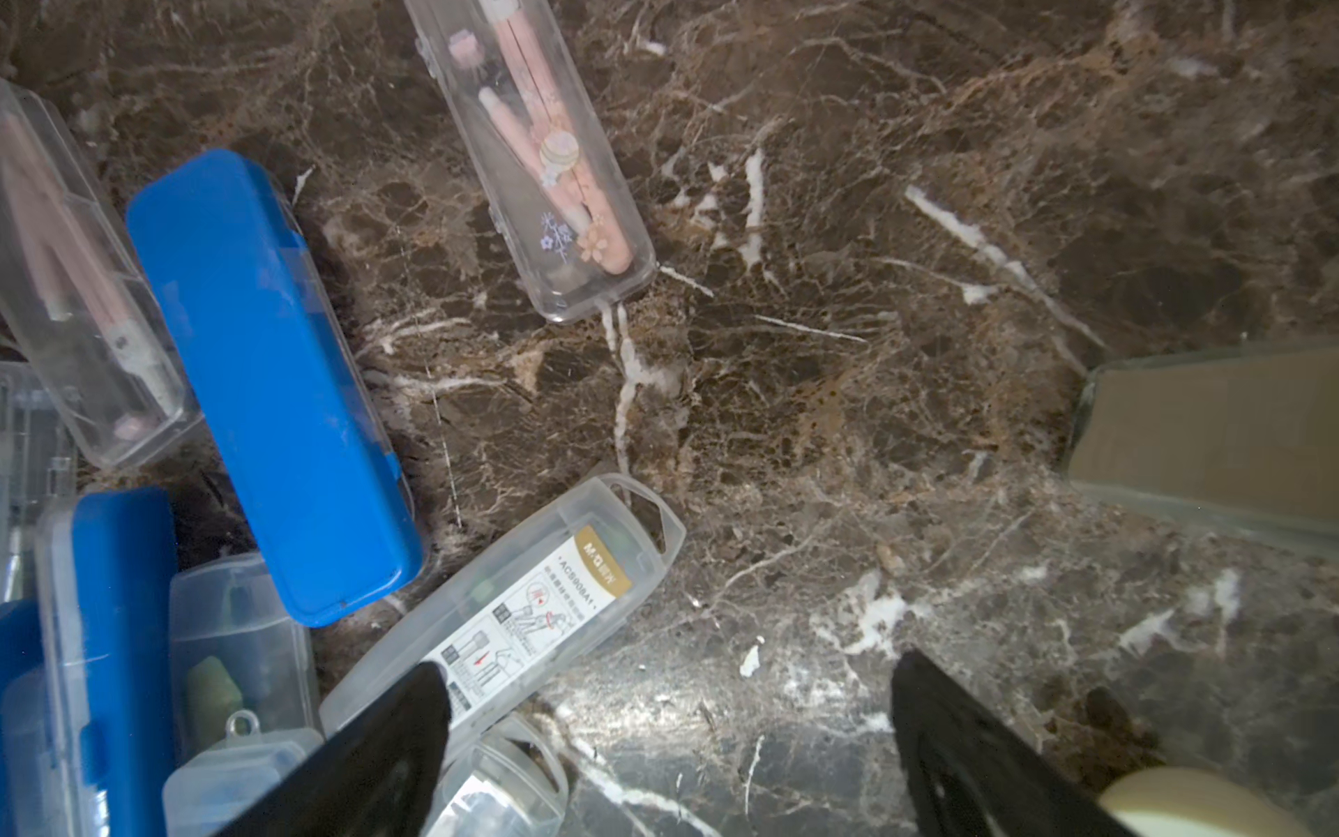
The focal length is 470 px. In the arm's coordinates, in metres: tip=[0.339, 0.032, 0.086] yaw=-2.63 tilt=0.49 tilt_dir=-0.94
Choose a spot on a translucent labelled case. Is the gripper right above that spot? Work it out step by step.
Translucent labelled case: at (490, 44)
Where the gripper would land: (682, 571)
Offset right in the image ≈ -0.067 m
Offset up in the image ≈ 0.171 m
Image right, in the arm's axes = (cos(yaw), sin(yaw)) = (cos(-2.63), sin(-2.63)) = (-0.872, -0.490)
Image up, in the arm's axes = (-sin(yaw), cos(yaw)) = (0.490, -0.872)
Move = offset right · image right + offset up · image up = -0.067 · (-0.872, -0.490) + 0.171 · (0.490, -0.872) = (0.142, -0.116) m
Goal = tip + move = (0.339, 0.032) + (0.142, -0.116) = (0.481, -0.084) m
Length of the move = √(0.142² + (-0.116)²) = 0.183 m
Lined up (within 0.02 m)? 0.183 ≥ 0.02, so no
